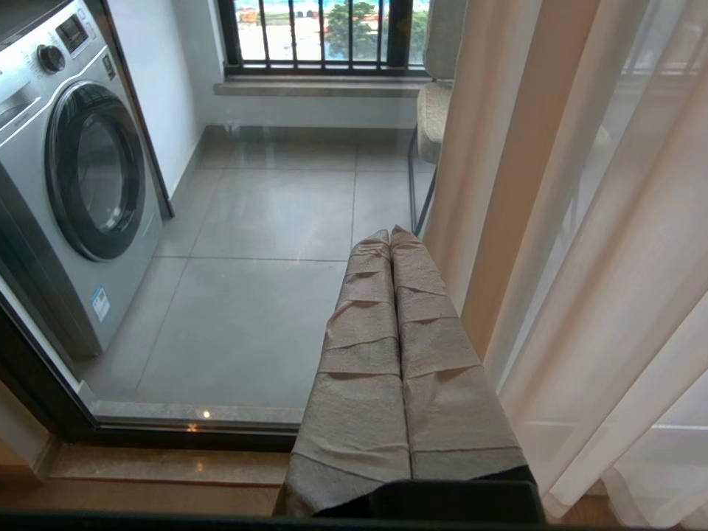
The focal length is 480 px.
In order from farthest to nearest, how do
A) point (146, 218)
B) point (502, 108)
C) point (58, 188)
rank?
point (146, 218) > point (58, 188) > point (502, 108)

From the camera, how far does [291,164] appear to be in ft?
6.455

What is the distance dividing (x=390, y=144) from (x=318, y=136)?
318mm

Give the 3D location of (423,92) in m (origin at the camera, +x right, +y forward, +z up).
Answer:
(0.245, 1.673, 0.605)

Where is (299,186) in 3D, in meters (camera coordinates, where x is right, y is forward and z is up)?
(-0.216, 1.884, 0.309)

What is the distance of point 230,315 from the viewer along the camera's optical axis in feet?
4.857

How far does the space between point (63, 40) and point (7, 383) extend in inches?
30.52

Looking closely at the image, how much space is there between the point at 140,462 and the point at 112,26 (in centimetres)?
116.2

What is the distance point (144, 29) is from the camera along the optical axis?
4.959 feet

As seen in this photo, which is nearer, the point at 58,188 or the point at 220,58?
the point at 58,188

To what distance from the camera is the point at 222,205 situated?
5.929ft

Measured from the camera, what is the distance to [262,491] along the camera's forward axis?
3.606 feet

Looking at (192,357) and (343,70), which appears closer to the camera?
(192,357)

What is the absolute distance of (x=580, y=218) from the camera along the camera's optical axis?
0.493 meters

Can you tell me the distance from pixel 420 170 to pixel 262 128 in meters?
0.722

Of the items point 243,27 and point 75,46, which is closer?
point 75,46

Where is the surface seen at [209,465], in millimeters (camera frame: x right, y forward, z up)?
(-348, 1136, -482)

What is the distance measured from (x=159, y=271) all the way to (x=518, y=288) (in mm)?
1342

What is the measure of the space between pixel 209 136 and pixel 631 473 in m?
1.888

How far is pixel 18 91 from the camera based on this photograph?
0.966 meters

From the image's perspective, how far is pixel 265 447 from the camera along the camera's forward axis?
118.2 centimetres

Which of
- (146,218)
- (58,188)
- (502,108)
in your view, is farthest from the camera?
(146,218)

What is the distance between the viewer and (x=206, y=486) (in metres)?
1.104
